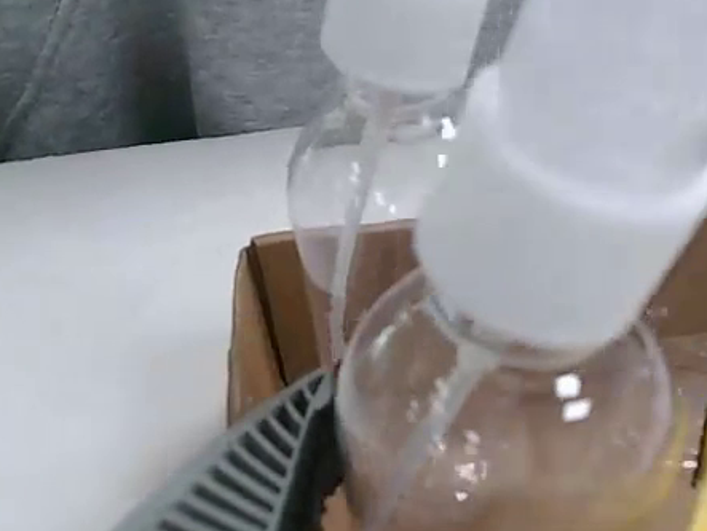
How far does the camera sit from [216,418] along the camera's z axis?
7.65 inches

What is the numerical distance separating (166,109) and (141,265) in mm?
127

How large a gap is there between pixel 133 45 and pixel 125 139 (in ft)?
0.157

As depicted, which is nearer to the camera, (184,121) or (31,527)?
(31,527)

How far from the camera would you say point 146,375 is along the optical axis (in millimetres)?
207

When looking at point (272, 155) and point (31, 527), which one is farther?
point (272, 155)

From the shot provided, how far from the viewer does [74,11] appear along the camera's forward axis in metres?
0.314

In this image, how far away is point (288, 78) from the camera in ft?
1.008

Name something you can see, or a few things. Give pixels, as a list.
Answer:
- clear bottle [527, 436]
- cardboard box [264, 326]

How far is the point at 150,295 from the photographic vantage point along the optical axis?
23.1cm

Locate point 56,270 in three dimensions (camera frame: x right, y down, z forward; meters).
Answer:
(-0.097, 0.001, 0.243)

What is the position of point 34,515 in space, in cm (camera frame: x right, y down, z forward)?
(-7.6, 5.9, 17.8)

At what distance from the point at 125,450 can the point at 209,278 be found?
0.063 metres

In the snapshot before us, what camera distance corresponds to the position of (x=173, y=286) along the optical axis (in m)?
0.233

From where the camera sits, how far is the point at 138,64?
0.329 meters

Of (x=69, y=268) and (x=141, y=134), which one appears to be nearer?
(x=69, y=268)

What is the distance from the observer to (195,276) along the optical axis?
0.772 ft

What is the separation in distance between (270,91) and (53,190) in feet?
0.313
